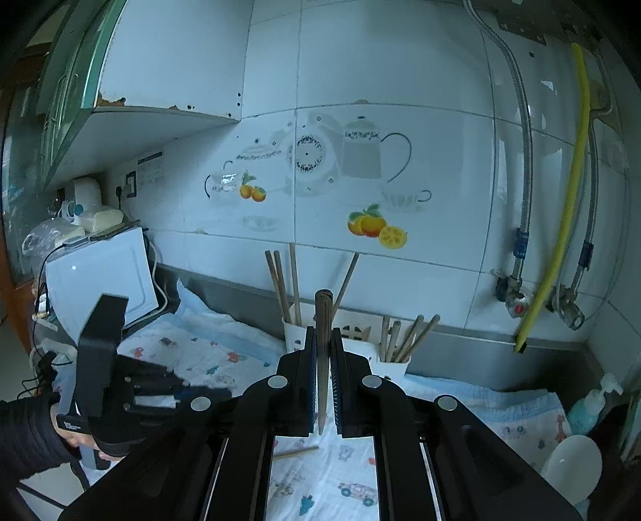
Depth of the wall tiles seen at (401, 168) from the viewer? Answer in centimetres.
33.7cm.

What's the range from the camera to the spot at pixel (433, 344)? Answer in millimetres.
387mm.

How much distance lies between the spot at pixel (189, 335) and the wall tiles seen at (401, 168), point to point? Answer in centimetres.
56.5cm.

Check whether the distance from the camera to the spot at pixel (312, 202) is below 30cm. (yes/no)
No.

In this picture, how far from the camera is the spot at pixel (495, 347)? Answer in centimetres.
33.8cm.

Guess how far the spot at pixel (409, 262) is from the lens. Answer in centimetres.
38.3cm.

